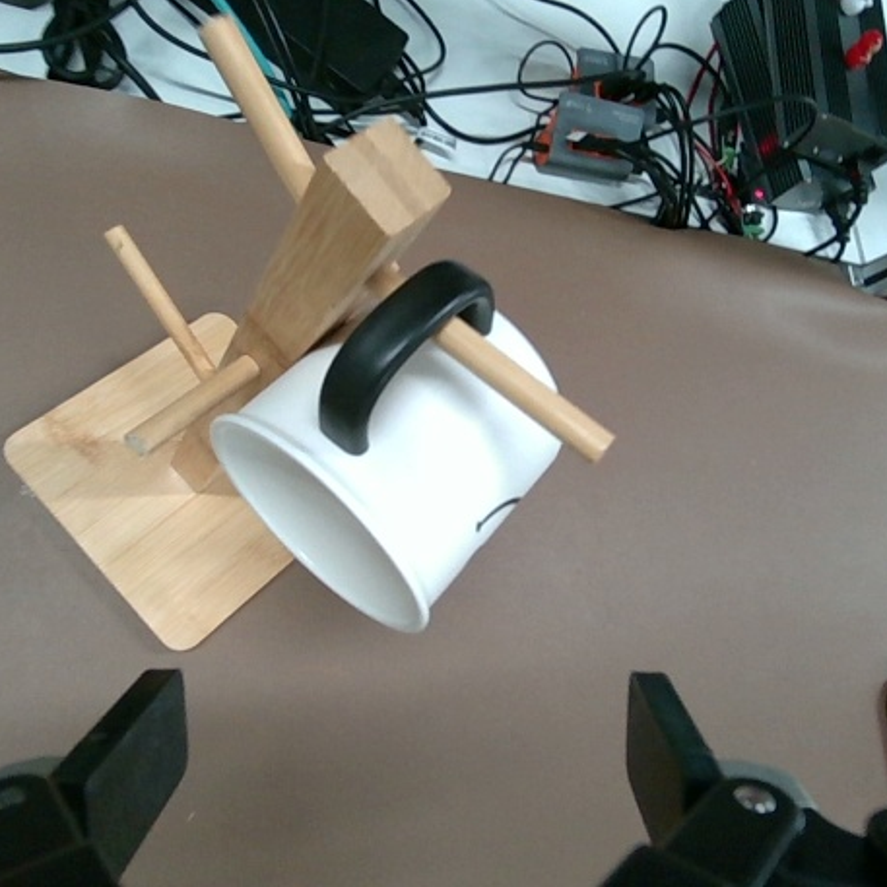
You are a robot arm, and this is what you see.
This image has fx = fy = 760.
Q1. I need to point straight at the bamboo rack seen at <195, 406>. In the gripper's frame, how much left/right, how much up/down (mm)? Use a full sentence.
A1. The gripper should go 78 mm to the left and 62 mm up.

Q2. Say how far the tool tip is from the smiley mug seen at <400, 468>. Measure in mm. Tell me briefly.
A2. Close to 72 mm.

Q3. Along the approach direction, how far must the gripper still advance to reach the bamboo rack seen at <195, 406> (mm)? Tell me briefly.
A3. The bamboo rack seen at <195, 406>: 97 mm.

